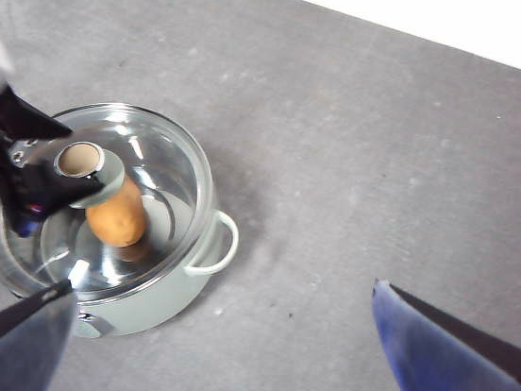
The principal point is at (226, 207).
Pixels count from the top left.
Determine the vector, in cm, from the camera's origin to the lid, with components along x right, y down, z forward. (-8.9, -5.4, 51.8)
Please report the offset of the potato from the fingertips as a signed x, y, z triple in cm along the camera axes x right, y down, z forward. (-12.0, -1.4, 33.0)
